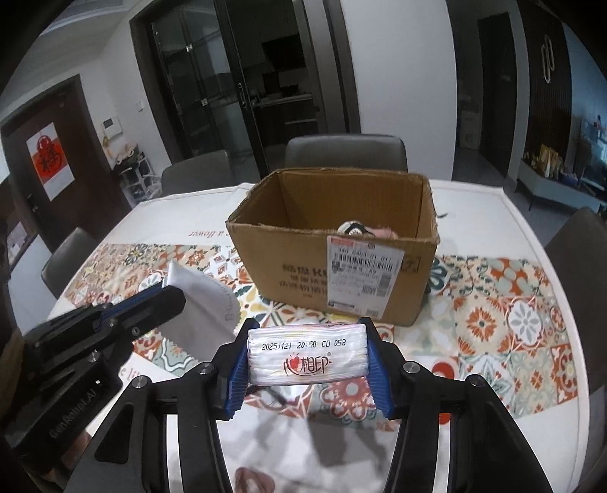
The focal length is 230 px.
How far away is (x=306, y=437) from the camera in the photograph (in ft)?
0.68

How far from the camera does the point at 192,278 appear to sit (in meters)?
0.14

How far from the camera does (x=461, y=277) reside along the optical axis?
31.7cm

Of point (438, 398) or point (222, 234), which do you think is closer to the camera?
point (438, 398)

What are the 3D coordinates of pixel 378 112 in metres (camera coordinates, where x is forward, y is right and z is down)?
(1.074, 0.402, -0.837)

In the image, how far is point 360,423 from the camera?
209mm

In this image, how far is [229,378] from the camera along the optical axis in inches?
2.77

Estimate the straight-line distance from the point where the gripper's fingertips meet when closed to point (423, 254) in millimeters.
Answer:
125

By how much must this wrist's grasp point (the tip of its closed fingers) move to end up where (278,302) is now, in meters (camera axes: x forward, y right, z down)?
(0.219, -0.044, 0.025)

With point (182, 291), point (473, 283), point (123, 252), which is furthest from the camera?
point (123, 252)

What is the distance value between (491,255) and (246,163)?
1.74m

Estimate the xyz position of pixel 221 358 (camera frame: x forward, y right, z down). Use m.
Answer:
(0.081, -0.033, 0.038)

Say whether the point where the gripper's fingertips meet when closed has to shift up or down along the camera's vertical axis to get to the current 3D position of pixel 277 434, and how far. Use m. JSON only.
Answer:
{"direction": "down", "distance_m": 0.162}

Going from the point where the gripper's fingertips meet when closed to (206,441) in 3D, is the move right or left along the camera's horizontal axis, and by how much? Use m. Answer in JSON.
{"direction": "left", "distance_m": 0.027}

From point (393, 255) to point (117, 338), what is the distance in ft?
0.69

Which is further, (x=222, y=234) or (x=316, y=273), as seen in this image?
(x=222, y=234)

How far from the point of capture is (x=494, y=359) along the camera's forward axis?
0.698 feet

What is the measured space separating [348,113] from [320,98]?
0.33m

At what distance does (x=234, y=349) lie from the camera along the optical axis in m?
0.09

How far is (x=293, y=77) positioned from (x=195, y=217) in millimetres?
3348

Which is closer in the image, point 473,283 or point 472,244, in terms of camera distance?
point 473,283

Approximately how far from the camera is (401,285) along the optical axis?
0.23 meters

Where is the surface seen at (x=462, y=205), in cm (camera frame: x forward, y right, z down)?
(45.0, 36.5, -13.1)

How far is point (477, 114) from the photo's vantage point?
81.56 inches

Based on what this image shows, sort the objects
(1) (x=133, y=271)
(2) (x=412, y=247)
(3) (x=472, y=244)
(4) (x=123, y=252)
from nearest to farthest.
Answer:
(2) (x=412, y=247) < (3) (x=472, y=244) < (1) (x=133, y=271) < (4) (x=123, y=252)

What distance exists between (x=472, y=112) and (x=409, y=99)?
234.5 cm

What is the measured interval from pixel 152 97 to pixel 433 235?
2108 millimetres
